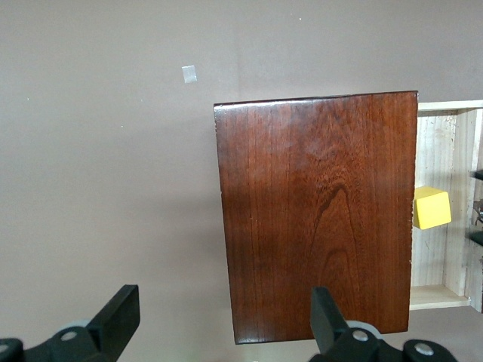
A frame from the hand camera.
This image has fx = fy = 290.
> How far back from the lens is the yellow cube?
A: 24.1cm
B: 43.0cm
B
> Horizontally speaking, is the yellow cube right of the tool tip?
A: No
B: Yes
B
